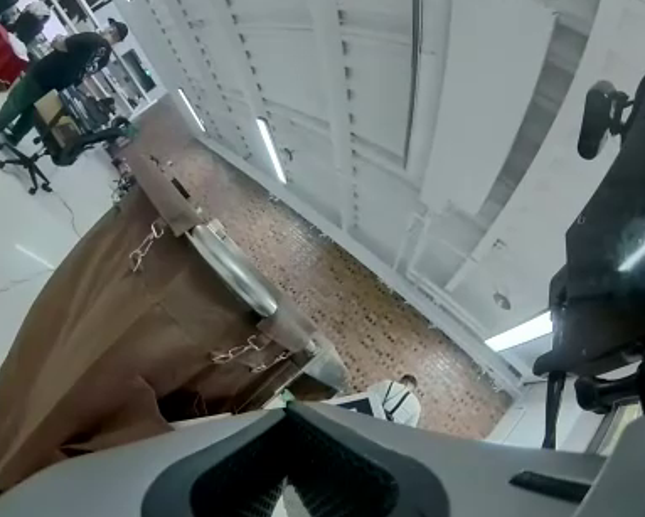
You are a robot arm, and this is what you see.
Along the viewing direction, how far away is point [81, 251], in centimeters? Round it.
32 cm
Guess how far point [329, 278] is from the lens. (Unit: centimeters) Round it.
337 cm
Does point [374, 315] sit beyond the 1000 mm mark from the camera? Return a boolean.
true
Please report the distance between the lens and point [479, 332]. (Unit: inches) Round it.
113 in
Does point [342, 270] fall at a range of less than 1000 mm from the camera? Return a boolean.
false
